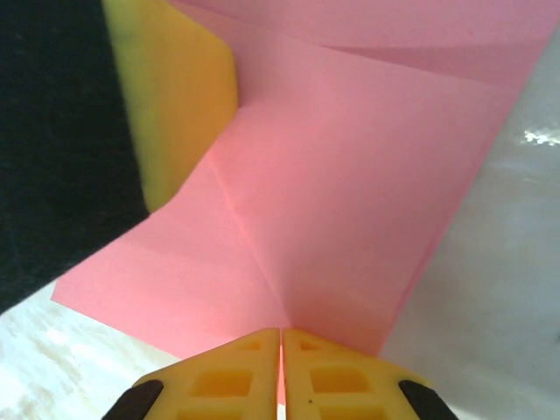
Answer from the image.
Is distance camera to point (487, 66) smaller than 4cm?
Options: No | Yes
No
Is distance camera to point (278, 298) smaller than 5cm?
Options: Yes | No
No
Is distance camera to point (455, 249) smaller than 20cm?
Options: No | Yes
Yes
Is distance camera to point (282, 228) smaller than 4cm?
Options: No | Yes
No
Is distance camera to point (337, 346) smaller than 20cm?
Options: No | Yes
Yes
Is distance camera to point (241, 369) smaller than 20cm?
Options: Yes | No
Yes
